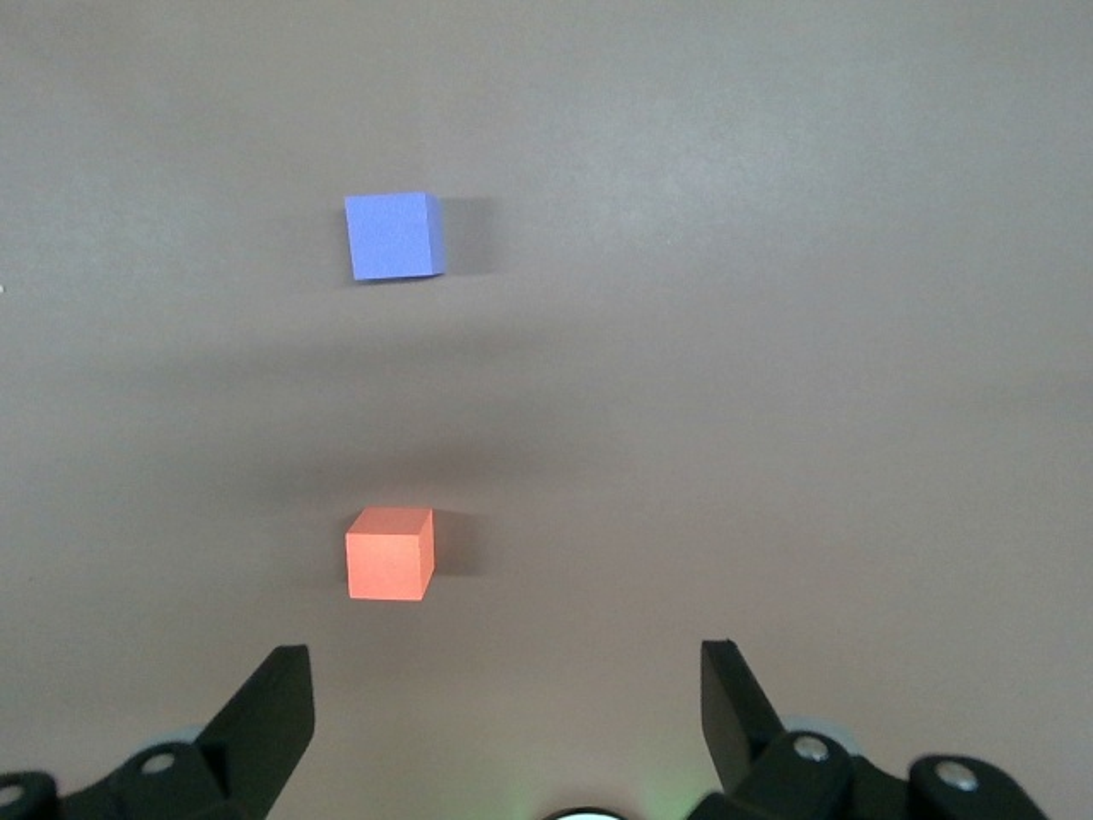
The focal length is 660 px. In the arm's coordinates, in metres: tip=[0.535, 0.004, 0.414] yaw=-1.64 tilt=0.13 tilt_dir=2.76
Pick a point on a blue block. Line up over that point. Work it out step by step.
Blue block: at (397, 231)
Where the gripper would land: (551, 369)
Error right in the picture ≈ -0.110 m
Error up in the picture ≈ 0.114 m
Picture right, in the arm's axes = (cos(yaw), sin(yaw)) = (cos(-1.64), sin(-1.64)) = (-0.069, -0.998)
Picture up, in the arm's axes = (-sin(yaw), cos(yaw)) = (0.998, -0.069)
Move = error right * picture right + error up * picture up = -0.110 * (-0.069, -0.998) + 0.114 * (0.998, -0.069) = (0.121, 0.102) m
Target = tip + move = (0.535, 0.004) + (0.121, 0.102) = (0.656, 0.106) m
Distance to move = sqrt(0.121^2 + 0.102^2) = 0.158 m
Lined up to begin with (within 0.02 m)? 0.158 >= 0.02, so no
